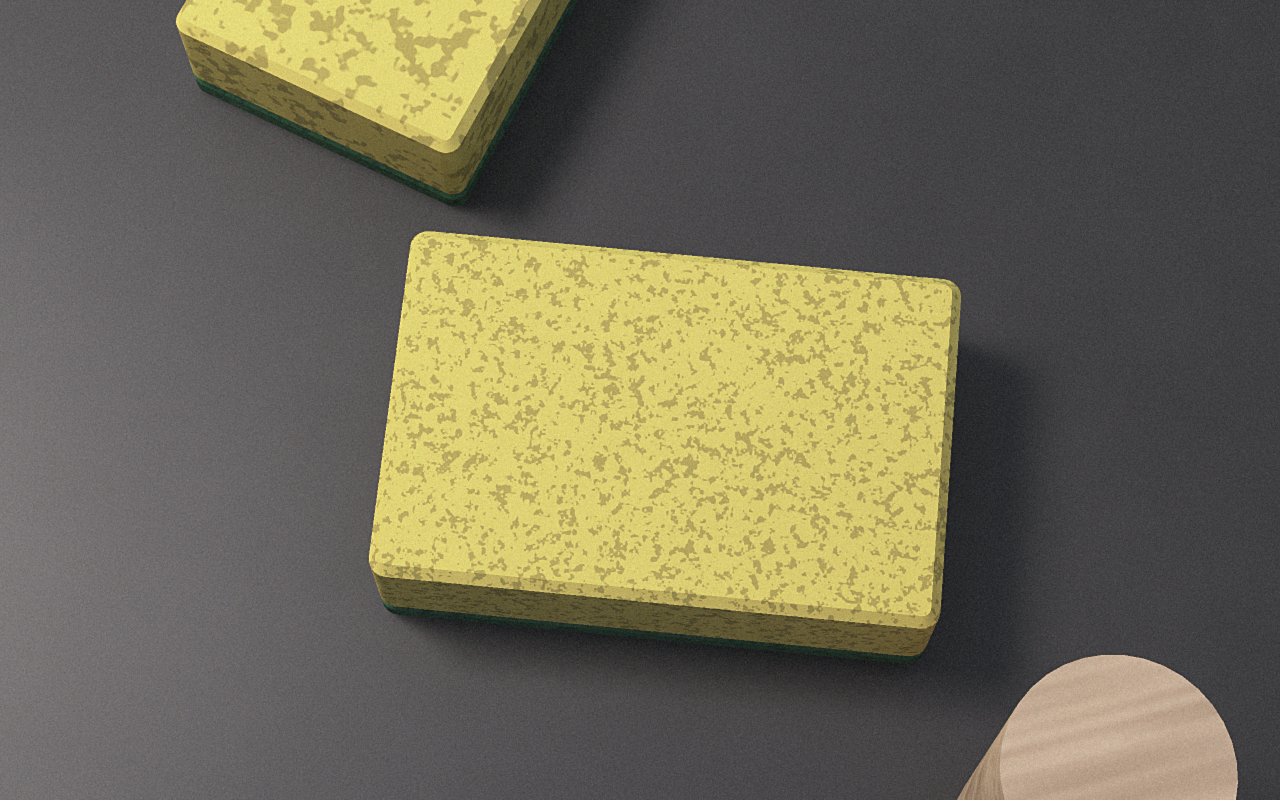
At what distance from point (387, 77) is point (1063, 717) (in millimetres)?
196

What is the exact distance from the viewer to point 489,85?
56.8cm

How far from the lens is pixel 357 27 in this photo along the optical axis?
0.57 meters

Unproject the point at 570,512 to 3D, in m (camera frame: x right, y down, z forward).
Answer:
(-0.014, 0.022, 0.536)

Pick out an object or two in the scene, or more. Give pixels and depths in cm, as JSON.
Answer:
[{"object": "sponge", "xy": [668, 447], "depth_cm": 54.1}]

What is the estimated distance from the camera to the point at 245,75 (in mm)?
578

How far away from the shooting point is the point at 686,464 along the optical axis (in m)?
0.54

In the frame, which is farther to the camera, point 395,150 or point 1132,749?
point 395,150

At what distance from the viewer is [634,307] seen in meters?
0.55

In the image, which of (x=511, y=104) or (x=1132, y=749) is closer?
(x=1132, y=749)

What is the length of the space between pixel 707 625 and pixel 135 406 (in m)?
0.13

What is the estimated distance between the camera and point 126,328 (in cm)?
58.4

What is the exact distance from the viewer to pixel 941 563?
1.756 ft

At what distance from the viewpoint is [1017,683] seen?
0.56 metres

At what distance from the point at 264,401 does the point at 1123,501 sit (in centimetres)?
18.1

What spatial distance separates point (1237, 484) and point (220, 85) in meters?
0.23

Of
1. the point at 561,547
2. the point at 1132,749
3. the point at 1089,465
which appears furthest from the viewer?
the point at 1089,465

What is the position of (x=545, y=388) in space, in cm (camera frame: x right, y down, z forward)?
(-1.9, -0.2, 54.4)
